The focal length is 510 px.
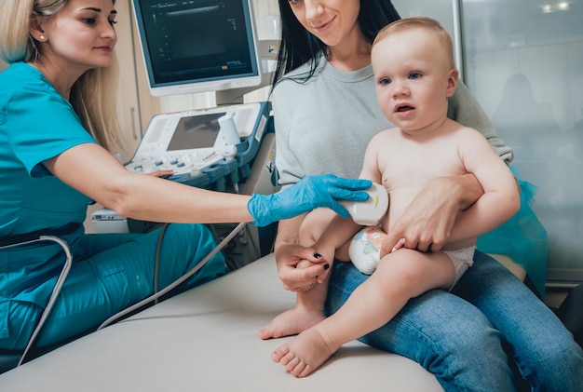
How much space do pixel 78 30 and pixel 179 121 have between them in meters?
0.89

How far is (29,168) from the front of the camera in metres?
1.12

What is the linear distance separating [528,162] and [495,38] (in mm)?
525

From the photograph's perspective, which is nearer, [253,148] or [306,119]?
[306,119]

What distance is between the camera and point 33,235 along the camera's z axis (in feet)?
4.22

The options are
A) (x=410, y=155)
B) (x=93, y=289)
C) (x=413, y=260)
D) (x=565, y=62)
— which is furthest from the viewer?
(x=565, y=62)

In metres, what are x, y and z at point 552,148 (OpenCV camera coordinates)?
(1.06, -0.19, 2.06)

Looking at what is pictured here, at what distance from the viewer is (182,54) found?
218 cm

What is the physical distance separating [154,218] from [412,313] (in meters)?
0.58

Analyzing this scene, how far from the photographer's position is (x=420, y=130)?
115 cm

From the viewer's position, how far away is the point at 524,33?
6.64 feet

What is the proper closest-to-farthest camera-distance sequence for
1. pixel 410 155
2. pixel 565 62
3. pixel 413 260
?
1. pixel 413 260
2. pixel 410 155
3. pixel 565 62

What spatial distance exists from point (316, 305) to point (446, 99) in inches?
21.2

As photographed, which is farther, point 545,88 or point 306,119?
point 545,88

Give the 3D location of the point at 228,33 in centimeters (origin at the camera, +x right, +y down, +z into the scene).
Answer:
(-26, -66, 208)

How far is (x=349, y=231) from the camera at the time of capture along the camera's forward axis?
3.74ft

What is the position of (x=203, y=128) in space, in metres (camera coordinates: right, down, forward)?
(-0.36, -0.28, 2.10)

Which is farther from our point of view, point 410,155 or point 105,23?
point 105,23

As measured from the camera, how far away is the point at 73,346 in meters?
1.13

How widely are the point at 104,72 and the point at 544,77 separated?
1.65 metres

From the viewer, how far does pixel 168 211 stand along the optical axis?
1096 mm

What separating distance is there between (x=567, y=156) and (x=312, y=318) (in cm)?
148

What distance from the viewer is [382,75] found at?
110 centimetres
